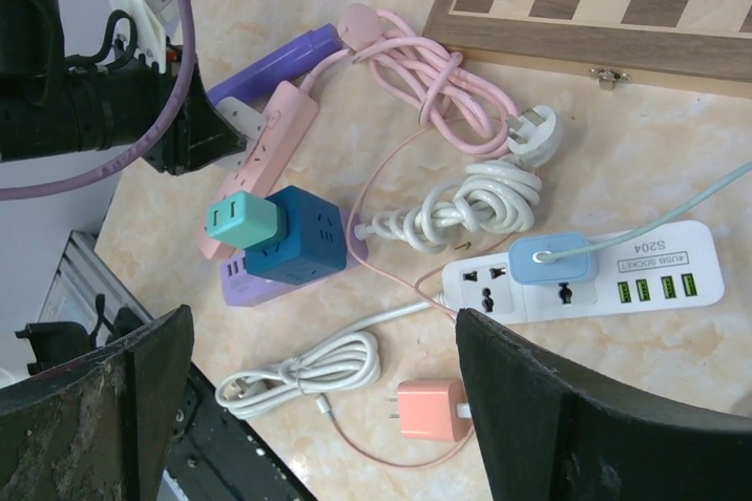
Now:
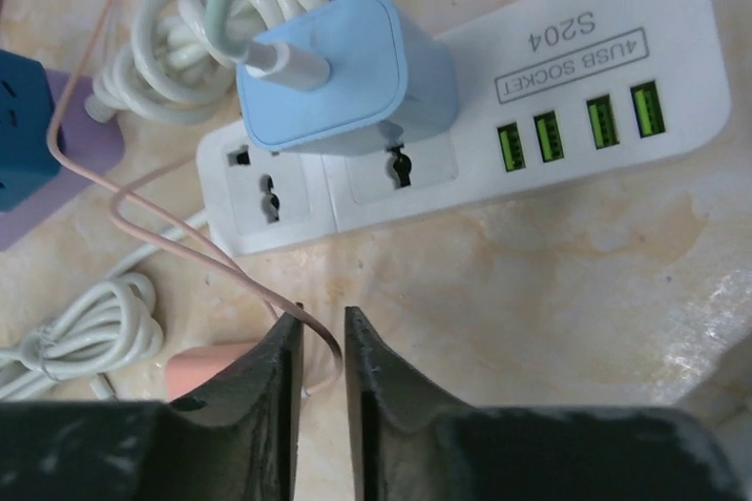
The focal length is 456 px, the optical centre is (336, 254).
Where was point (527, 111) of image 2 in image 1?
[633, 277]
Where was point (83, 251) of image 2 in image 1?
[322, 314]
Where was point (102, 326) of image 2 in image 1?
[344, 361]
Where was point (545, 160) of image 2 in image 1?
[641, 299]
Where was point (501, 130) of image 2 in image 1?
[619, 283]
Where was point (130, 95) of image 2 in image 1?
[412, 236]
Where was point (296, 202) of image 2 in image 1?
[504, 303]
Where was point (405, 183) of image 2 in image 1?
[568, 302]
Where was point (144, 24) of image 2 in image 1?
[429, 206]
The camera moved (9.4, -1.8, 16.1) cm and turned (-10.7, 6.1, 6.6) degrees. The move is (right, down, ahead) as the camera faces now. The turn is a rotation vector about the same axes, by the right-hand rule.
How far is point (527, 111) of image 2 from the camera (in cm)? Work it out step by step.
Match in image 1: (633, 277)
Lens distortion: small
With the camera's turn undone = (633, 277) rotated by (10.7, -6.1, -6.6) degrees = (568, 163)
Shift in y = 163 - 111 = 52 px
Pixels from centre = 163 - 254 = -91 px
Depth = (focal length * move down - pixels from centre * move ahead) / shift = (456 * (-1.8) - (-91) * 16.1) / 52 = (-820.8 - (-1465.1)) / 52 = 644.3 / 52 = 12.4 cm
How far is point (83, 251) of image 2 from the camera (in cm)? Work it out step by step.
Match in image 1: (322, 314)
Lens distortion: small
With the camera's turn undone = (322, 314) rotated by (10.7, -6.1, -6.6) degrees = (275, 233)
Shift in x = 275 - 83 = 192 px
Pixels from centre = 275 - 336 = -61 px
Depth = (focal length * move right - pixels from centre * move ahead) / shift = (456 * 9.4 - (-61) * 16.1) / 192 = (4286.4 - (-982.1)) / 192 = 5268.5 / 192 = 27.4 cm
